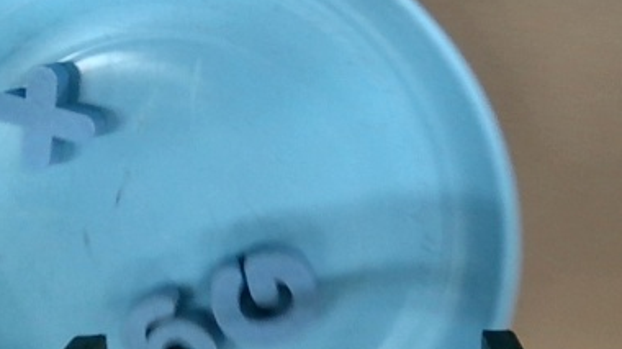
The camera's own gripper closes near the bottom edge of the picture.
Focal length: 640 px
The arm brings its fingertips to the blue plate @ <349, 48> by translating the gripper 0.014 metres to the right, 0.076 metres up and 0.020 metres forward.
